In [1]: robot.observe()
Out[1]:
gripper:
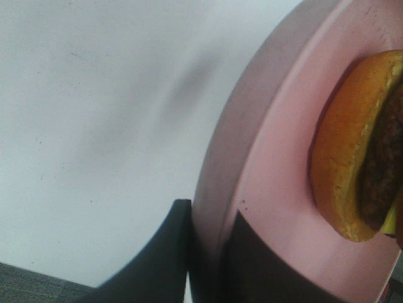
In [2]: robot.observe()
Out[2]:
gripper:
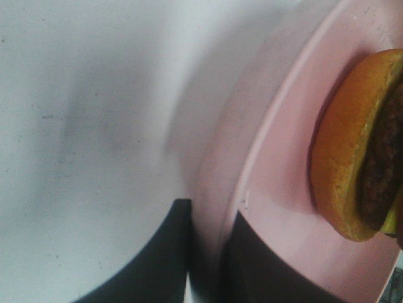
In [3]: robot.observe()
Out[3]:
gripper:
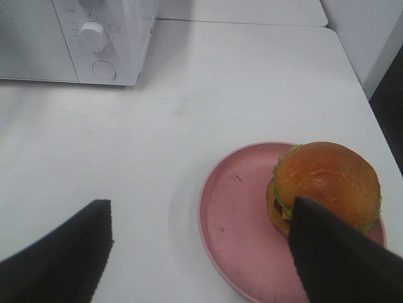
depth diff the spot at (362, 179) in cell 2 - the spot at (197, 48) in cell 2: -3.1 centimeters.
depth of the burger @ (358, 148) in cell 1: 13.0 centimeters.
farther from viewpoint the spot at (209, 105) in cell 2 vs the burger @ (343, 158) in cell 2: The spot at (209, 105) in cell 2.
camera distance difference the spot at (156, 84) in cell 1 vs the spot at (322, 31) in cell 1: 17.4 centimeters.
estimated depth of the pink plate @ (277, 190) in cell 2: 14.3 centimeters.
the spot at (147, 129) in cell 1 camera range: 25.2 centimeters.
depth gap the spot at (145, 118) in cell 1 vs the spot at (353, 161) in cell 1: 12.0 centimeters.
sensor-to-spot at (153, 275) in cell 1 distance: 6.9 centimeters.
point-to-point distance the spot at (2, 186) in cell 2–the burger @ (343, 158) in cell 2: 13.8 centimeters.
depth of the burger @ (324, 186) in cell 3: 28.2 centimeters.
